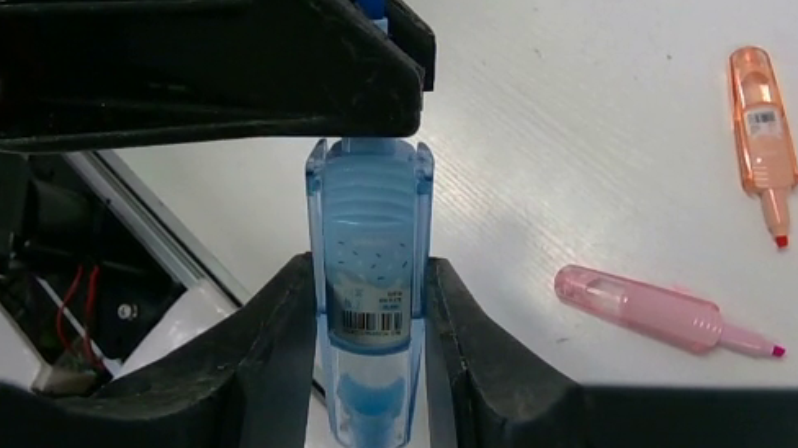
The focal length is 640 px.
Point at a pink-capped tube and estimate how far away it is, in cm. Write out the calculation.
Location: (681, 319)
Edges: (661, 339), (677, 291)
Span in the image = √((677 - 661)² + (339 - 291)²) = 51 px
True span ≈ 2.7 cm
Depth = focal length × true span / span in the image = 640 × 2.7 / 51 = 33.9 cm
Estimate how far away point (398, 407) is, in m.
0.154
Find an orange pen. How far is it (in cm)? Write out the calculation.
Location: (767, 162)
Edges: (752, 48), (780, 247)
Span in the image = √((780 - 752)² + (247 - 48)²) = 201 px
True span ≈ 11.2 cm
Depth = focal length × true span / span in the image = 640 × 11.2 / 201 = 35.7 cm
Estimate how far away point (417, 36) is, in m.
0.129
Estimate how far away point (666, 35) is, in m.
0.386
